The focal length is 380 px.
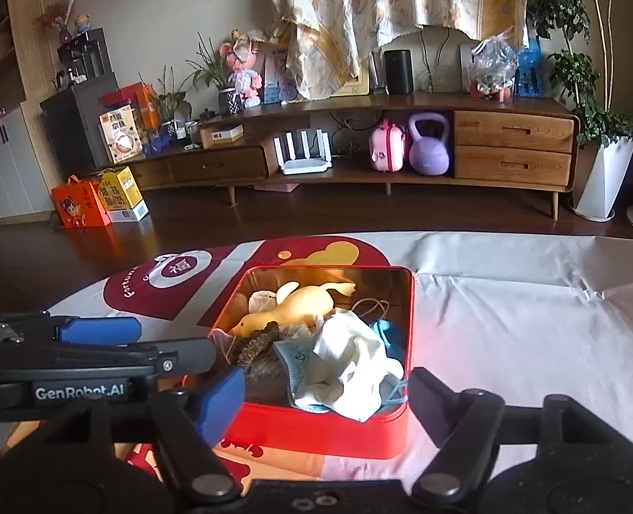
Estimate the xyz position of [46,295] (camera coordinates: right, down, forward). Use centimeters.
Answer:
(-133.5, 16.5, 156.2)

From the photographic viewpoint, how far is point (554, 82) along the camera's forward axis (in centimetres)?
131.9

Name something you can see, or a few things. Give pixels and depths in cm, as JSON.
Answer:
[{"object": "yellow duck toy", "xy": [295, 305], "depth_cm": 37.9}, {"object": "white cloth", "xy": [351, 371], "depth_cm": 23.8}, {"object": "brown scrunchie", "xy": [255, 347], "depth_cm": 32.5}, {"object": "wooden TV cabinet", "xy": [422, 110], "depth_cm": 145.9}, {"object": "red tin box", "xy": [326, 427], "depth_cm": 25.5}, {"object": "light blue face mask", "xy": [296, 360], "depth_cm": 28.6}]

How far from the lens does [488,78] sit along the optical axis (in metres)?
1.324

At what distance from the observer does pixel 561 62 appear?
4.018 ft

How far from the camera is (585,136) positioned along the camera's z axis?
1.165 m

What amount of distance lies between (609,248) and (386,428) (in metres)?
0.418

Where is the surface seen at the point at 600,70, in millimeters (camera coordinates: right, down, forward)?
(1159, -805, 1132)

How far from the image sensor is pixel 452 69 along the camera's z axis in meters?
1.557

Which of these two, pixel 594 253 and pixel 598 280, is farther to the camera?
pixel 594 253

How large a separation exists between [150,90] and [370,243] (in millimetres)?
2086

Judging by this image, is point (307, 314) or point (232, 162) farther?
point (232, 162)

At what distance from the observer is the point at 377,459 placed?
0.885 ft

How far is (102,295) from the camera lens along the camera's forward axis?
1.790 feet

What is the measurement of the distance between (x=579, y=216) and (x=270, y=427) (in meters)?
1.683

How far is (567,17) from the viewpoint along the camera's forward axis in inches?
41.20

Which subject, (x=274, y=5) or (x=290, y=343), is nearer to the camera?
(x=290, y=343)

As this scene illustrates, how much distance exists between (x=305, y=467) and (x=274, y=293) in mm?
200
